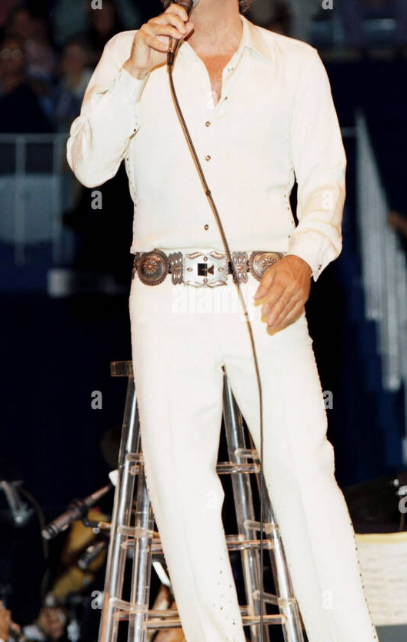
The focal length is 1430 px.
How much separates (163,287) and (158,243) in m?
0.11

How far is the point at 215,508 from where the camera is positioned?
126 inches

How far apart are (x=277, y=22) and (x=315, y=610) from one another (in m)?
7.54

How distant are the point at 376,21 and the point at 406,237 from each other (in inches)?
115

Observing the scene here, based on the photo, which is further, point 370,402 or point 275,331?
point 370,402

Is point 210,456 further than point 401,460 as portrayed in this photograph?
No

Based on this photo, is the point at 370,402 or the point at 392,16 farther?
the point at 392,16

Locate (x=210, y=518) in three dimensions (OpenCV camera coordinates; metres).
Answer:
(0.02, 0.44, 3.18)

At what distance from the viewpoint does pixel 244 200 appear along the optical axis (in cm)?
326

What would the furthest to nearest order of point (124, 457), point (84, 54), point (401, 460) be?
1. point (84, 54)
2. point (401, 460)
3. point (124, 457)

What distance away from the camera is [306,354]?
3.25 metres

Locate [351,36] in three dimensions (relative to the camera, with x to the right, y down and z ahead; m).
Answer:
(1.13, -2.17, 10.95)

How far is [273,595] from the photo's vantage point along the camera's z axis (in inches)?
145

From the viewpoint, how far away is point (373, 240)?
860cm

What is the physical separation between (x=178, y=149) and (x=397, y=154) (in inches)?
276

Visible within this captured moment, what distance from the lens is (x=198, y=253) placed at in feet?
10.6

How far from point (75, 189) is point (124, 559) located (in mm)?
5449

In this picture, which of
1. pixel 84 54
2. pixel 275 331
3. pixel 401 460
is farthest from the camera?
pixel 84 54

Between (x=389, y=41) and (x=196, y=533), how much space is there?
8.56m

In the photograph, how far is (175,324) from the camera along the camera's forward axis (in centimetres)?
322

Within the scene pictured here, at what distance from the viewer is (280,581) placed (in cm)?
364

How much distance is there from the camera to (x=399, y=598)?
465 centimetres

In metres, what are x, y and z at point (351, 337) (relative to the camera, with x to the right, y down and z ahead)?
(0.92, 0.10, 8.88)
